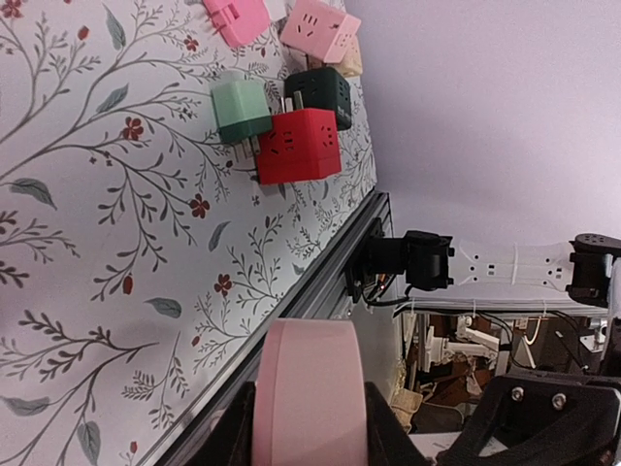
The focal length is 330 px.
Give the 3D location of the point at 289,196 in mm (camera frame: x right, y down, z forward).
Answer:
(-19, -33, 340)

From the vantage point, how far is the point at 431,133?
0.63 metres

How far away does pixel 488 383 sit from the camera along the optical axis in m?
0.12

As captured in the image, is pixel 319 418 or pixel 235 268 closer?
pixel 319 418

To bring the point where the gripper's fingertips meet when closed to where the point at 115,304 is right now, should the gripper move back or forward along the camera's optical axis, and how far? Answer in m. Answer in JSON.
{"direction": "forward", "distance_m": 0.068}

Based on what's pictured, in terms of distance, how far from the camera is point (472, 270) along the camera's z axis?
17.42 inches

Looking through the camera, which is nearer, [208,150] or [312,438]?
[312,438]

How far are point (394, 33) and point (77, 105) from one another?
0.61 meters

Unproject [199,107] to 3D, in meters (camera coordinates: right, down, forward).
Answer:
(-0.079, -0.089, 0.222)

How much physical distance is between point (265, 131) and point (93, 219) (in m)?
0.15

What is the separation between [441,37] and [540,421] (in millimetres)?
651

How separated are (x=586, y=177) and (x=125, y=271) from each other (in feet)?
2.59

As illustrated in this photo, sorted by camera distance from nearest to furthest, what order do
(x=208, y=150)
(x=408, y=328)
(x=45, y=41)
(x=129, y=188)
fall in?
(x=45, y=41), (x=129, y=188), (x=208, y=150), (x=408, y=328)

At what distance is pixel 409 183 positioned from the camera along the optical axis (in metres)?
0.69

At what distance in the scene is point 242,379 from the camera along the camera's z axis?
260 mm

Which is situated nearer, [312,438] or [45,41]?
[312,438]

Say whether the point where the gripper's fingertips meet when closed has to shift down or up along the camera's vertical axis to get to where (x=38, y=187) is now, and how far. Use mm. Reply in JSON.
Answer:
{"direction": "up", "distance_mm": 72}

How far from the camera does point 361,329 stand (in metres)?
0.54

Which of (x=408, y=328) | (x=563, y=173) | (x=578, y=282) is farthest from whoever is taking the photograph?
(x=408, y=328)

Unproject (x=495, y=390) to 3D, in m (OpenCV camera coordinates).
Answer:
(0.083, 0.072, 0.118)

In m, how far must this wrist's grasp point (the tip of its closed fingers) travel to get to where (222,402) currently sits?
0.18

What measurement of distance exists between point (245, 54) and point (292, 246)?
195mm

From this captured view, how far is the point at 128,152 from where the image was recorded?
0.17m

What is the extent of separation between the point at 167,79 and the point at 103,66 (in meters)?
0.05

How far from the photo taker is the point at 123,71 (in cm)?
16.2

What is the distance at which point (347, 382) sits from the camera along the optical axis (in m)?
0.08

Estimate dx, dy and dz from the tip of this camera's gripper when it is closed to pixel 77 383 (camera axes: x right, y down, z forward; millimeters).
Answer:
(-121, 29, 39)
